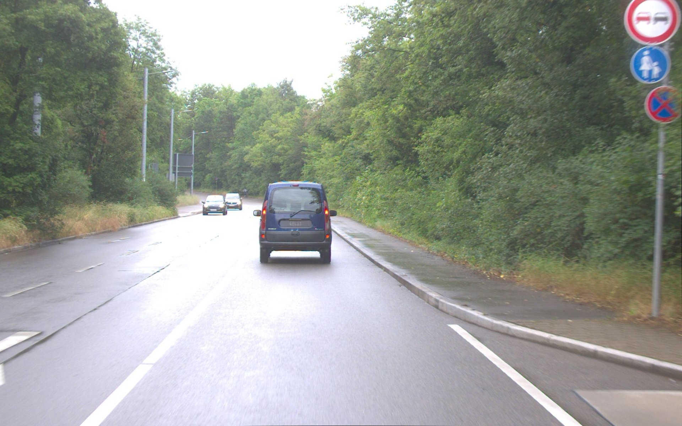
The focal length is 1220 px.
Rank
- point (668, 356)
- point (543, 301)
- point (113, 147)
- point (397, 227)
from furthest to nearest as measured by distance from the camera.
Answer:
point (113, 147)
point (397, 227)
point (543, 301)
point (668, 356)

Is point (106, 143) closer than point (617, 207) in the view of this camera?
No

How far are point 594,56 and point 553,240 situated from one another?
311 cm

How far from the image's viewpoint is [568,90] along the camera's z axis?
20.7 metres

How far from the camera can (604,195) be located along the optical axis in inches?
736

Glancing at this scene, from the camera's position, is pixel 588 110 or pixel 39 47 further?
pixel 39 47

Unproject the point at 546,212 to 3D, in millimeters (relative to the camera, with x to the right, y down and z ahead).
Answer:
(3378, 57, 19815)

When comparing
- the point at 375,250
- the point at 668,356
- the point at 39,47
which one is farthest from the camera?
the point at 39,47

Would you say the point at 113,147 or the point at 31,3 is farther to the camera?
the point at 113,147

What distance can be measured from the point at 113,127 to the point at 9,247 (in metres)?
22.3

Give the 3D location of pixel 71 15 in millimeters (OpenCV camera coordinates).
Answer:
(-7401, -5313, 33757)

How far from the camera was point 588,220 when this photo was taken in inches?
748

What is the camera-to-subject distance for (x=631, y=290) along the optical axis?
49.7 feet

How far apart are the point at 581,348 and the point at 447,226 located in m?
21.7

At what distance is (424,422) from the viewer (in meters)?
8.33

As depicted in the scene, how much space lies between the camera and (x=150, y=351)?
11.9 meters

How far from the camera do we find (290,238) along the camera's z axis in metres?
26.3

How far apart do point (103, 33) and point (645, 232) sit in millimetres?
21637

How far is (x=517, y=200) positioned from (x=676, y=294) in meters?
7.67

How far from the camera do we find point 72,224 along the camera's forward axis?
38442 millimetres

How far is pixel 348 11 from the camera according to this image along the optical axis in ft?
153

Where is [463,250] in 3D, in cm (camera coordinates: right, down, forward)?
(293, 97, 2850)

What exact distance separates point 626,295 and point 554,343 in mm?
3273
